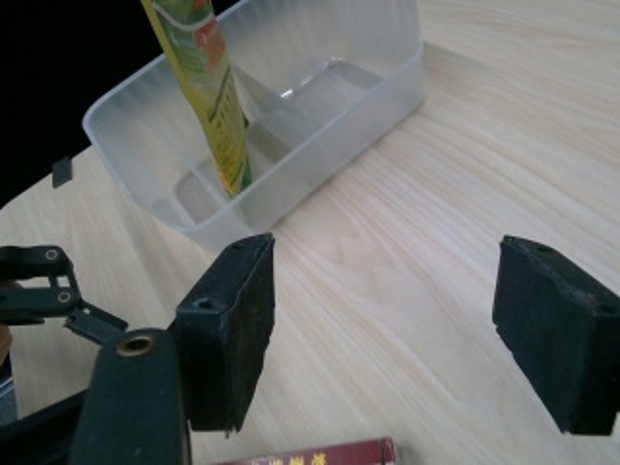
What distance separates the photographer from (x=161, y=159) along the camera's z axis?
379 millimetres

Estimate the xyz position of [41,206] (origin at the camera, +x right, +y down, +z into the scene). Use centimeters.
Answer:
(-27.7, -2.7, 45.9)

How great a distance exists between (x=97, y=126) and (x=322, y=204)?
0.179 meters

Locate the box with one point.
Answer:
[322,456]

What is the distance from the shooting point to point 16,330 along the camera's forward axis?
363mm

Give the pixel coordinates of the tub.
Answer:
(341, 99)

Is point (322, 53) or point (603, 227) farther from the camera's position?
point (322, 53)

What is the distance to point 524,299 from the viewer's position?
87 millimetres

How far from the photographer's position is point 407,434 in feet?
0.679

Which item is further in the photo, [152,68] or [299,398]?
[152,68]

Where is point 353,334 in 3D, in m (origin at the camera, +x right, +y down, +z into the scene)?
(0.026, 0.060, 0.249)

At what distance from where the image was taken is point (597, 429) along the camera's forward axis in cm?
7.0

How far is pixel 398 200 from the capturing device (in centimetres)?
29.4

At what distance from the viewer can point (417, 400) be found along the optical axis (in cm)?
21.5

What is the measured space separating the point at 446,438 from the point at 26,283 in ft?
1.229

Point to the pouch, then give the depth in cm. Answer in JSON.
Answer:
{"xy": [206, 88], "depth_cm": 25.2}

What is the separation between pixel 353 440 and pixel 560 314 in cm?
17.1

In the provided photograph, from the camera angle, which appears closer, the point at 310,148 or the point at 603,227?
the point at 603,227

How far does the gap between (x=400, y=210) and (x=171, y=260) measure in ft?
0.602

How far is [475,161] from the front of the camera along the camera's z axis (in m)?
0.289
